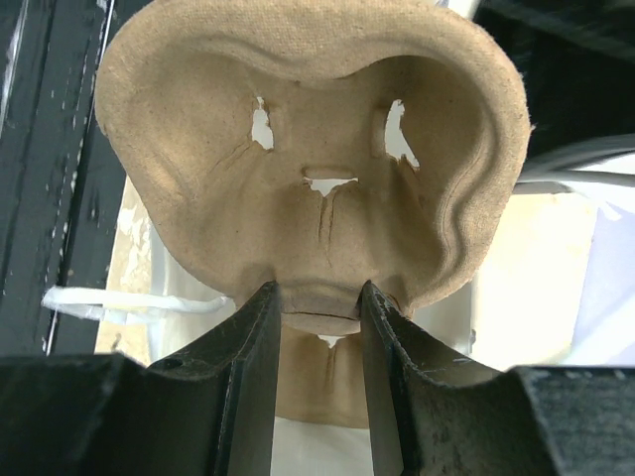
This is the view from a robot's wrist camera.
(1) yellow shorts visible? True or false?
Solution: False
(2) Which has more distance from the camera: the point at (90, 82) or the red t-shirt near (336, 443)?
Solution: I'd need a view that shows the red t-shirt, and this one doesn't.
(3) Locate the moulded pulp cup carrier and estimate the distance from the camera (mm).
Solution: (308, 149), 142 mm
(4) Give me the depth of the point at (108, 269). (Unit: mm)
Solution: Approximately 386 mm.
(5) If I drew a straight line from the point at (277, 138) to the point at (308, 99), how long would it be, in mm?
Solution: That's roughly 19 mm.
